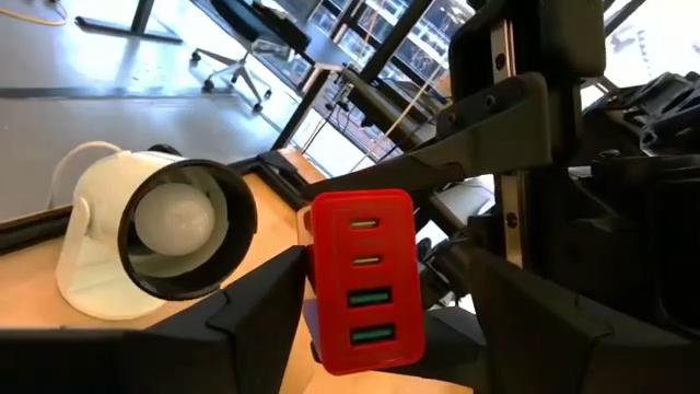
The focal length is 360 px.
the red block how wide
No need to be exact. 0.03 meters
What's the overall length of the red block? No need to be exact. 0.05 meters
What's the camera's distance to the red block? No need to be exact. 0.09 meters
